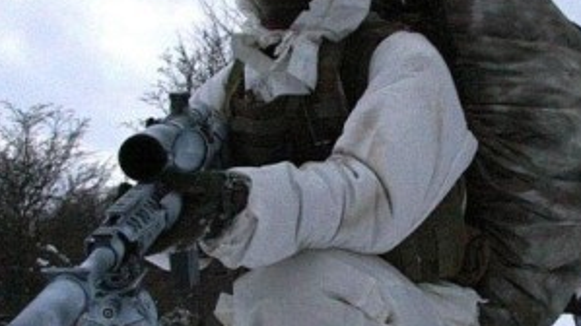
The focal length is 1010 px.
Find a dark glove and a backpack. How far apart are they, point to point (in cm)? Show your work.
Dark glove: pixel (205, 204), depth ≈ 132.8 cm
Backpack: pixel (510, 111), depth ≈ 179.6 cm
Offset in the image plane ≈ 50.6 cm
Depth offset = 179.6 − 132.8 = 46.8 cm
Total distance = √(offset in the image plane² + depth offset²) = √(50.6² + 46.8²) = 68.9 cm
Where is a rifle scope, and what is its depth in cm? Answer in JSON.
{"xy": [171, 146], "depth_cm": 140.6}
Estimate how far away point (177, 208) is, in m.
1.29
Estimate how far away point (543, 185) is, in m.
1.80
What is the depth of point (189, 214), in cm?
131.6
